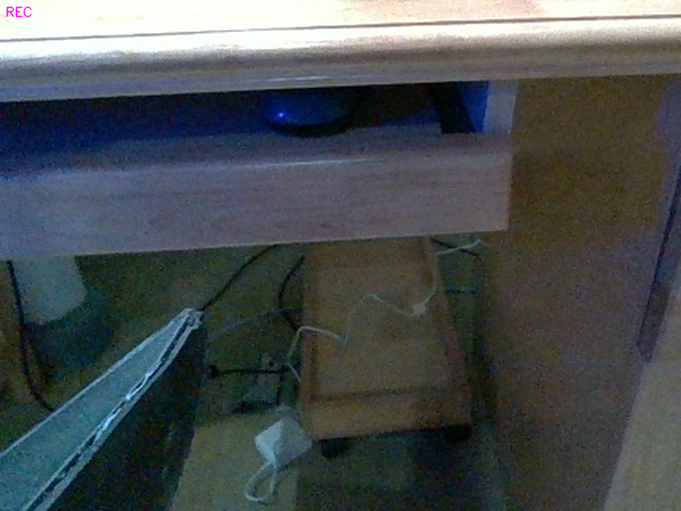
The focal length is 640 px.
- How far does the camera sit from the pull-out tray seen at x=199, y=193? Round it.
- 28 centimeters
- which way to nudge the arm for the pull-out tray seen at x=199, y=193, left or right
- left
